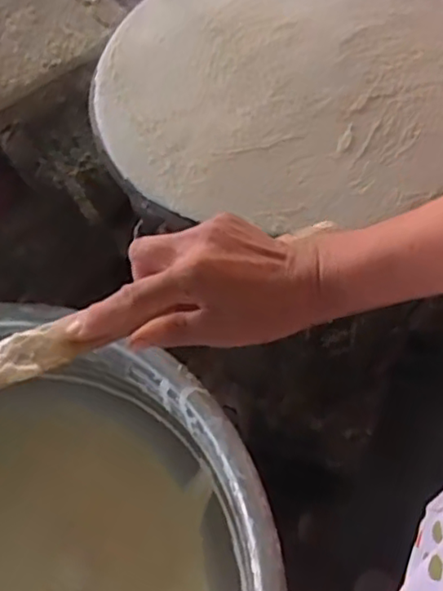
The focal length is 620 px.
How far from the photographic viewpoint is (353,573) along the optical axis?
113.6 cm

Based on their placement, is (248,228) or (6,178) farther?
(6,178)

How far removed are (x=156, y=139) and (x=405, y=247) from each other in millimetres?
297

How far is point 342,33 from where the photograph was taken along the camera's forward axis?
0.579m

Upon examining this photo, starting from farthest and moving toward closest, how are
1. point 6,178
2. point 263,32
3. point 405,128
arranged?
point 6,178
point 263,32
point 405,128

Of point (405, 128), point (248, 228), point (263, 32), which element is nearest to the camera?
point (248, 228)

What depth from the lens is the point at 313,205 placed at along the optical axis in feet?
1.672

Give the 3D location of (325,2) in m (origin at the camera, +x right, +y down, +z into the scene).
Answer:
(0.107, -0.301, 0.605)

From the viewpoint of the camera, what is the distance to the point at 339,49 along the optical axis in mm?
572

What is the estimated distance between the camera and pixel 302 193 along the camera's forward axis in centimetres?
51.3

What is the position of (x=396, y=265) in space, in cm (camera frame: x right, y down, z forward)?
(10.0, -1.8, 34.2)

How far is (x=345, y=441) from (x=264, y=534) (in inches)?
20.59

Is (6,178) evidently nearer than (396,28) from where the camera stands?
No

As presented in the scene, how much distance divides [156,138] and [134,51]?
0.116 m

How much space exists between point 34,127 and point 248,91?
395 mm

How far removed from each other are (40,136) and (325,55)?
0.440 meters

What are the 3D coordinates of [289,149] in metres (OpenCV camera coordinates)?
(0.061, -0.129, 0.532)

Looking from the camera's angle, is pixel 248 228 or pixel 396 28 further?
pixel 396 28

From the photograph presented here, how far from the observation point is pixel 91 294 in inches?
40.77

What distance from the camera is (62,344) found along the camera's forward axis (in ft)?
1.206

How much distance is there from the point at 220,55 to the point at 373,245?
0.326 metres

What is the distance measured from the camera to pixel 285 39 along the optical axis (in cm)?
57.9

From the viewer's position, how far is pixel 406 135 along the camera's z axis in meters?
0.532
